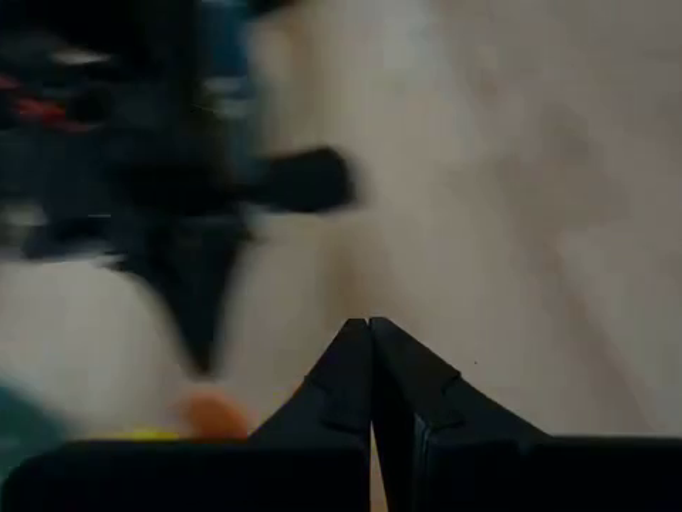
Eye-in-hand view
Operator: Along the viewing direction, how far away is pixel column 235, row 425? (in millimeters) Number only.
Robot: 269
Operator: Along the viewing direction, how far away is pixel column 291, row 40? (in millimeters) Number only.
Robot: 518
Operator: Along the viewing direction, how far away is pixel column 651, row 80? (in millimeters) Number only.
Robot: 313
Operator: Along the viewing direction, how far away is pixel column 355, row 289? (in millimeters) Number only.
Robot: 304
